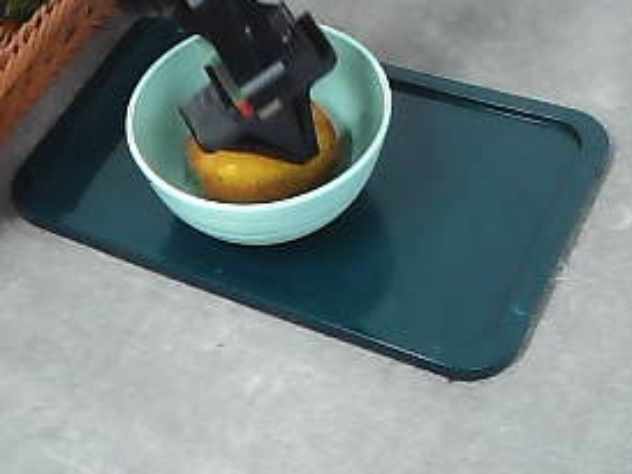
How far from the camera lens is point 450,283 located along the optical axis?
19.01 inches

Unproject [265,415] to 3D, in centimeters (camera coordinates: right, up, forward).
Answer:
(-2.2, -7.7, 44.7)

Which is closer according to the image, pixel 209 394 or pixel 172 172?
pixel 209 394

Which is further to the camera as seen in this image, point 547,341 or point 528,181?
point 528,181

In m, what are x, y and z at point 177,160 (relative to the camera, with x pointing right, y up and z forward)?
(-0.066, 0.036, 0.498)

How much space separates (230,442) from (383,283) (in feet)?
0.34

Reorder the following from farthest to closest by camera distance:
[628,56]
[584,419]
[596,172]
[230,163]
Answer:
[628,56]
[596,172]
[230,163]
[584,419]

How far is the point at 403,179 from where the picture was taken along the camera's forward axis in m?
0.52

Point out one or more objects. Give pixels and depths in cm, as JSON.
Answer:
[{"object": "dark teal plate", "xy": [466, 243], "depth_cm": 49.7}]

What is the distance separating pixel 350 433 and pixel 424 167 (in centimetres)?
15.1

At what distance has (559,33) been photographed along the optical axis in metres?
0.59

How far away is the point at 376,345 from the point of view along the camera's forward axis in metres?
0.46

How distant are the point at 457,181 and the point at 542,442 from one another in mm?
143

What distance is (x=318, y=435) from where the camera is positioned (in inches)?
17.33

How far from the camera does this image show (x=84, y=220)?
516 mm

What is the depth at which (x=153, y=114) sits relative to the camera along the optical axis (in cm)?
49.0

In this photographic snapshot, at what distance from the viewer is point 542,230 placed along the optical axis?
0.50 metres

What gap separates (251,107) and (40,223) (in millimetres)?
143
